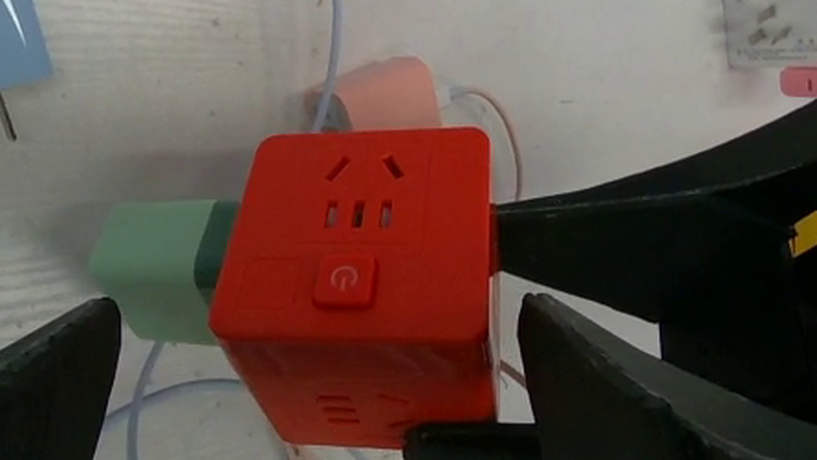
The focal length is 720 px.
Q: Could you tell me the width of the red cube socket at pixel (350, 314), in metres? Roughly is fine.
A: ~0.06 m
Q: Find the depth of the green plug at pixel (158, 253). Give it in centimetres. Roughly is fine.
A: ~18 cm
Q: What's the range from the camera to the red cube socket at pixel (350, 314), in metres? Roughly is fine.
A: ~0.14 m
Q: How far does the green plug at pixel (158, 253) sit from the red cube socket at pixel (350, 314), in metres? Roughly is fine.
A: ~0.06 m
